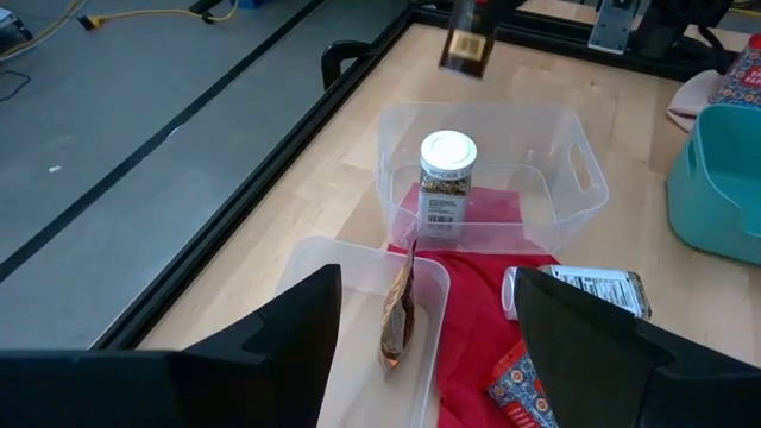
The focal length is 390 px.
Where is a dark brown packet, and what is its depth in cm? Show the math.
Location: (469, 45)
Edge pixels: (449, 28), (494, 40)
Apparent span = sqrt((494 - 449)**2 + (40 - 28)**2) = 47 px
Actual span ~ 4.5 cm
Distance = focal length * actual span / apparent span = 390 * 4.5 / 47 = 37.3 cm
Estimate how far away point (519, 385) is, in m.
0.26
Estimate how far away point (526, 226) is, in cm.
33.3
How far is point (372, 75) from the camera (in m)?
0.57
